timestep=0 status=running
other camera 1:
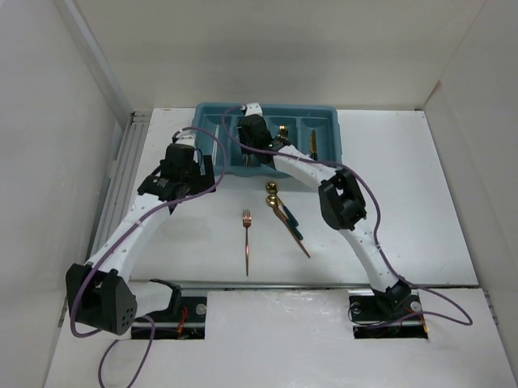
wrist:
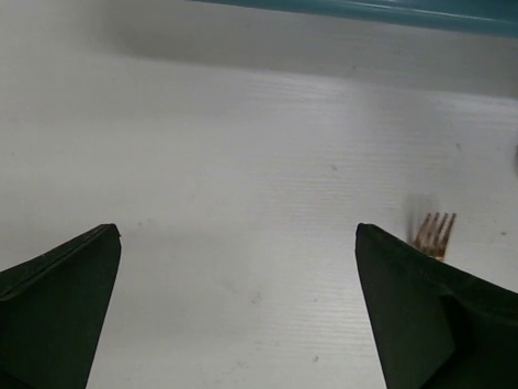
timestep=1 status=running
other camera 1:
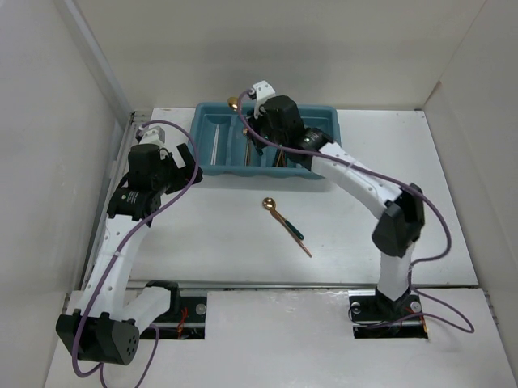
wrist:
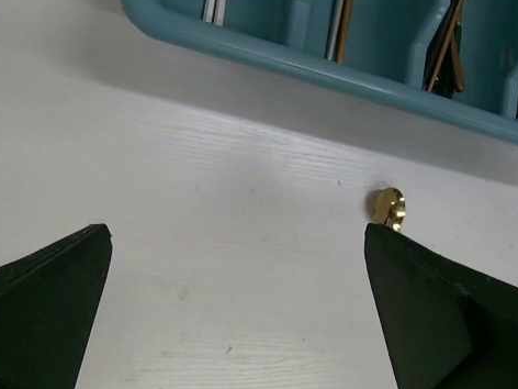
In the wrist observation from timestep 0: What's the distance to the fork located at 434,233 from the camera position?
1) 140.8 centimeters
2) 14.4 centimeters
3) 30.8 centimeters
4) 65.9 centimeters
3
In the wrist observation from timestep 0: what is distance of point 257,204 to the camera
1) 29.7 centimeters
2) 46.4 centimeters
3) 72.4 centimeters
1
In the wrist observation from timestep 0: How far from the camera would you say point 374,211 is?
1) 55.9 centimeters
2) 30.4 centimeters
2
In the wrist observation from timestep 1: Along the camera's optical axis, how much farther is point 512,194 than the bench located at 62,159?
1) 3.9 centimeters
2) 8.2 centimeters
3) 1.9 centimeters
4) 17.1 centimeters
4
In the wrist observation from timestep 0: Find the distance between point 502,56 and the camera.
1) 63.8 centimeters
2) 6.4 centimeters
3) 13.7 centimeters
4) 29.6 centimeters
4
